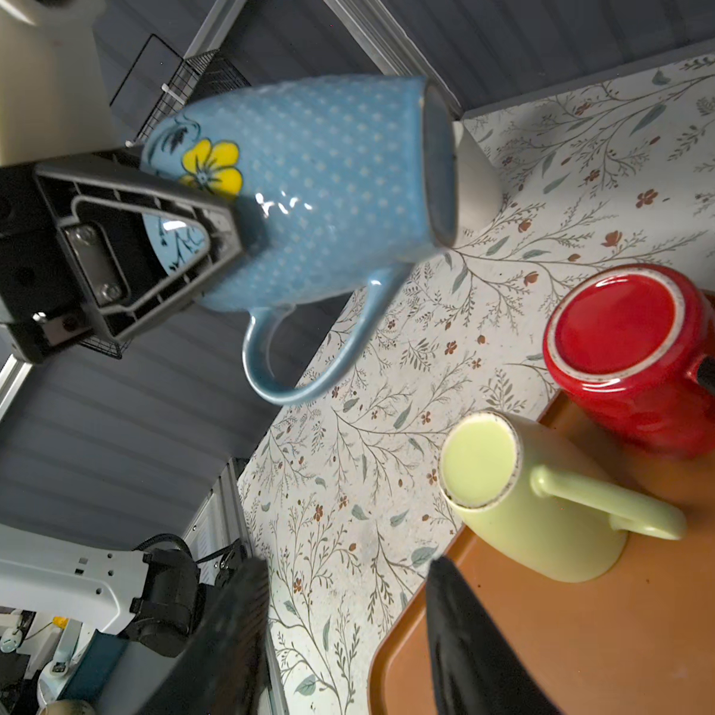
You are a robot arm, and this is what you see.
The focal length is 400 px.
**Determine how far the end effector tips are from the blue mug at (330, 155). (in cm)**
11

